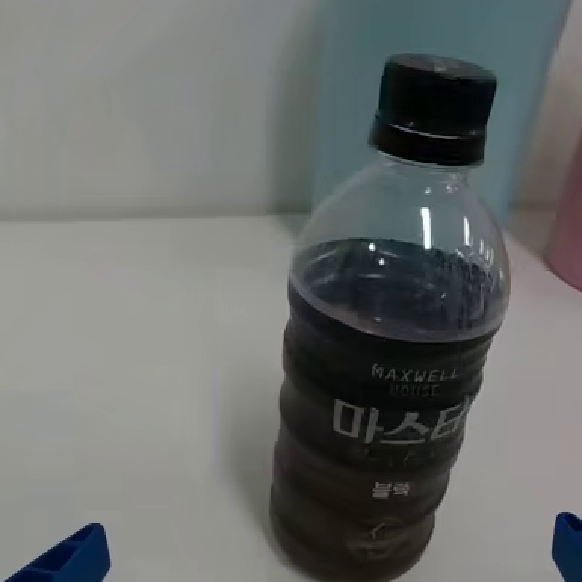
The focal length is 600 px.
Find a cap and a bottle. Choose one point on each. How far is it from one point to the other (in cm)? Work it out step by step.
Cap: at (422, 109), depth ≈ 14.5 cm
Bottle: at (398, 300), depth ≈ 16.1 cm
Offset across the image ≈ 4.5 cm
Depth offset = 16.1 - 14.5 = 1.6 cm
Straight-line distance = √(offset across the image² + depth offset²) = √(4.5² + 1.6²) = 4.8 cm
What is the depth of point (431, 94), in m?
0.143
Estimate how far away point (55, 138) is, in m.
0.458
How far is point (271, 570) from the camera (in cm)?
23.5
